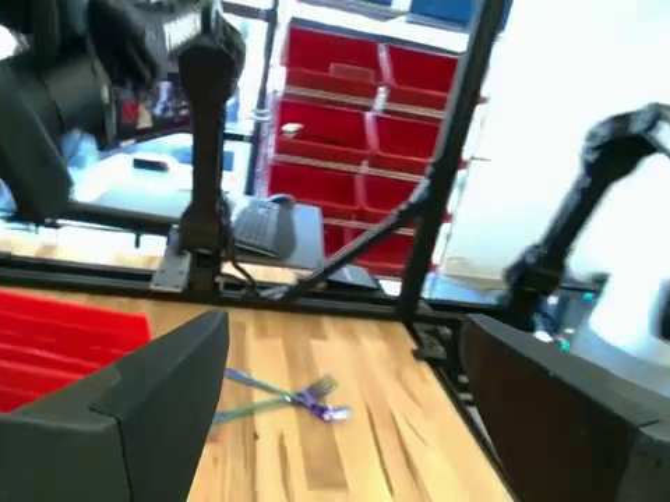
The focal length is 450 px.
which of pixel x=291, y=216 and pixel x=508, y=399 does the camera see from farther away
Options: pixel x=291, y=216 | pixel x=508, y=399

pixel x=291, y=216

What's the depth to pixel x=187, y=225?
Options: 699 mm | 129 mm | 398 mm | 227 mm

699 mm

Determine whether pixel x=275, y=392 is located at a distance greater than 300 mm from the camera.
Options: No | Yes

Yes

